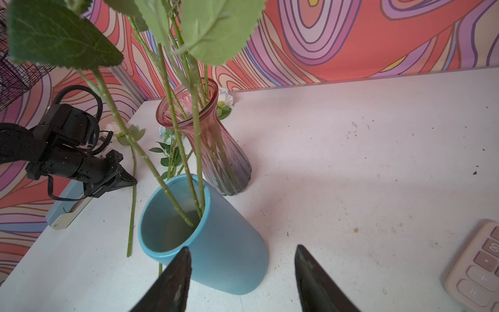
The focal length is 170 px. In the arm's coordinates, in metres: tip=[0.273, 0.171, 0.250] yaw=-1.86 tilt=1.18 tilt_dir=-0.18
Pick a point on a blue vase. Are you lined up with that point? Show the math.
Blue vase: at (227, 247)
Spot straight below the gripper: (282, 293)
Gap right in the image ≈ -0.035 m
Gap up in the image ≈ 0.024 m
Image right, in the arm's axes = (cos(yaw), sin(yaw)) = (cos(-1.86), sin(-1.86)) = (-0.285, -0.958)
Image up, in the arm's axes = (-sin(yaw), cos(yaw)) = (0.958, -0.285)
Move = gap right × image right + gap up × image up = -0.035 × (-0.285, -0.958) + 0.024 × (0.958, -0.285) = (0.033, 0.027) m
Target = tip + move = (0.273, 0.171) + (0.033, 0.027) = (0.306, 0.198) m
Distance to move = √(0.033² + 0.027²) = 0.043 m
Lined up (within 0.02 m)? 0.043 ≥ 0.02, so no
